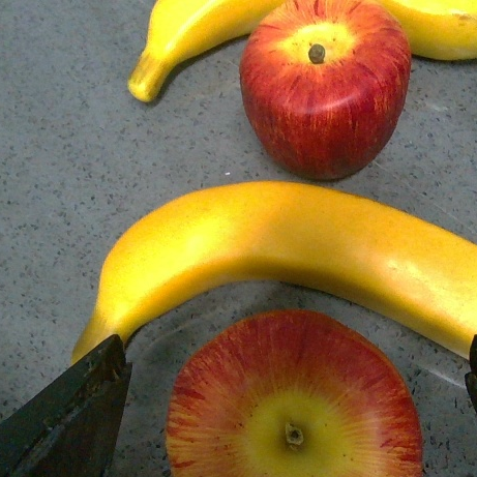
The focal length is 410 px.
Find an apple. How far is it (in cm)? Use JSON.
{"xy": [288, 406], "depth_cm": 9.9}
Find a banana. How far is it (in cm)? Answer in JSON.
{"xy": [346, 245], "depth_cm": 14.5}
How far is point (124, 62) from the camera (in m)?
0.245
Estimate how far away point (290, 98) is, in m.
0.148
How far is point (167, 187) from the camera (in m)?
0.205
